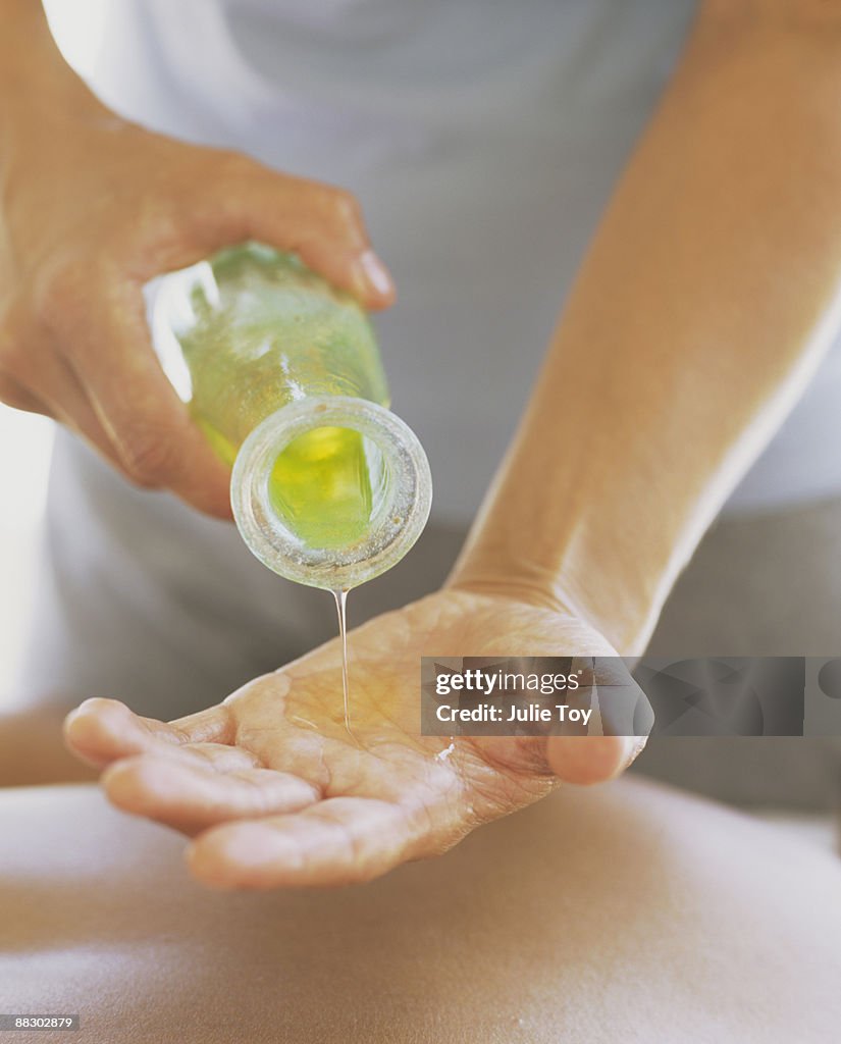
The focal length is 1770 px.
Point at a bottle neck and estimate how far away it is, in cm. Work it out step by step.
Pixel: (330, 491)
Edges: (234, 511), (429, 471)
Size in the image = √((429 - 234)² + (511 - 471)²) = 199 px
Physical size ≈ 4.5 cm
Depth = focal length × physical size / size in the image = 1770 × 4.5 / 199 = 40.0 cm
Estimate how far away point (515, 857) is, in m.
0.445
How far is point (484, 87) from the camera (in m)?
0.552
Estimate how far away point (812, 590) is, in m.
0.570
